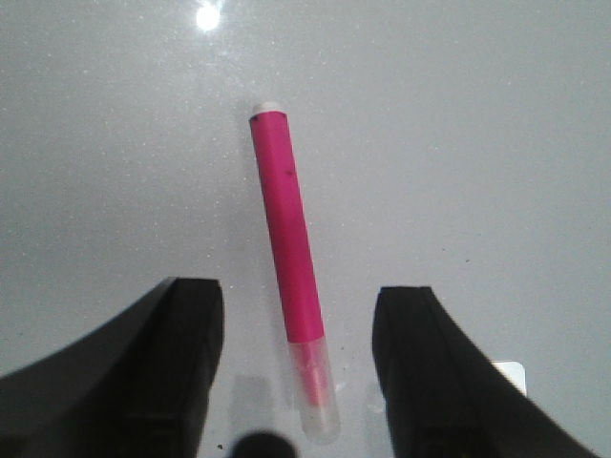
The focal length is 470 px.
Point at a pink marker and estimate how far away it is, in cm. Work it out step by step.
Location: (304, 326)
Endpoints: (277, 275), (313, 269)
Size in the image = √((313 - 277)² + (275 - 269)²) = 36 px
Real size ≈ 1.4 cm
Depth = focal length · real size / size in the image = 470 · 1.4 / 36 = 18.3 cm
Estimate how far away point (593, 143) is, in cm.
21.2
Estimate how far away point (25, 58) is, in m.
0.198
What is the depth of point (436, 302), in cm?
10.8
